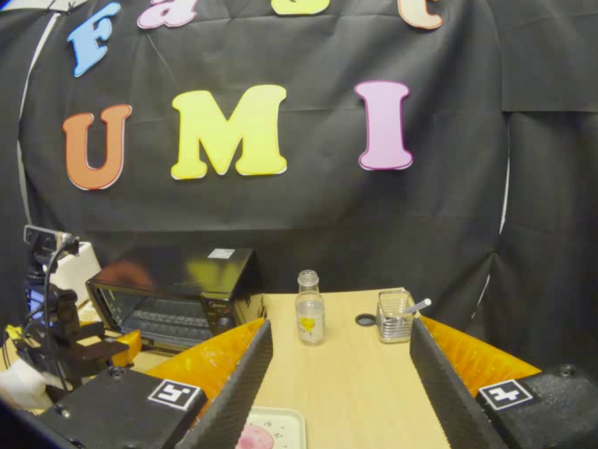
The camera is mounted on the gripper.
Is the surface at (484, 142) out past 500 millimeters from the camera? Yes.
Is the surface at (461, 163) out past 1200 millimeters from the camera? No.
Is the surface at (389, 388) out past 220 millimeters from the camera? Yes.
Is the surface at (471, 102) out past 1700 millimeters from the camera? No.
